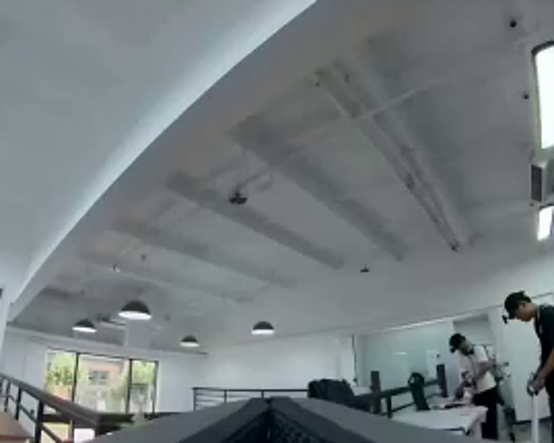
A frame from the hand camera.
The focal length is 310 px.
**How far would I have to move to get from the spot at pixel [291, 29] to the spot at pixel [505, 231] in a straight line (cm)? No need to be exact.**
about 608 centimeters

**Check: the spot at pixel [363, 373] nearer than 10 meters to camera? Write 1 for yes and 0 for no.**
1

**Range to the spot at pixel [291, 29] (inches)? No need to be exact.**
about 36 inches

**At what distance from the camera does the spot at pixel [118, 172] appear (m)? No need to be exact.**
about 1.61 meters

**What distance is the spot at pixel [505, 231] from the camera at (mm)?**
about 5174 millimeters

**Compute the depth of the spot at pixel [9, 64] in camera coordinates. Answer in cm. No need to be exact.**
about 227 centimeters

